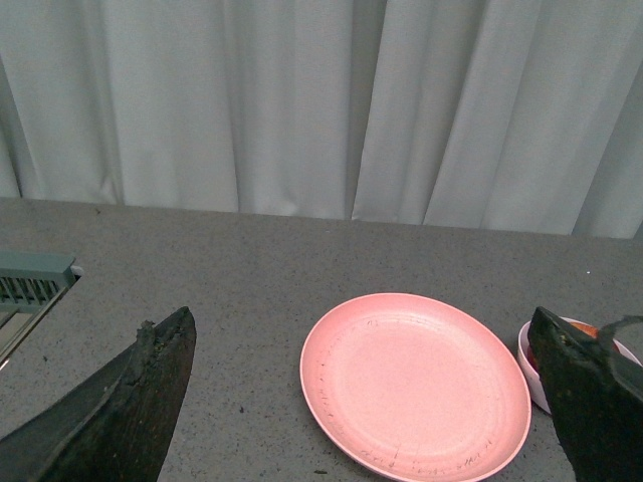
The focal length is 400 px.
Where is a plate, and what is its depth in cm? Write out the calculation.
Location: (414, 384)
Endpoints: (301, 387), (527, 387)
Size in pixels = 527 - 301 = 226 px
Real size ≈ 22.4 cm
Depth = focal length × real size / size in pixels = 400 × 22.4 / 226 = 39.6 cm
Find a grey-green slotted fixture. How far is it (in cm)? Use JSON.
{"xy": [30, 282], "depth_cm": 57.0}
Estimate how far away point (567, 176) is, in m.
0.652
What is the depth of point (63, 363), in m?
0.427
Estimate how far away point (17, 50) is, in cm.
57.5
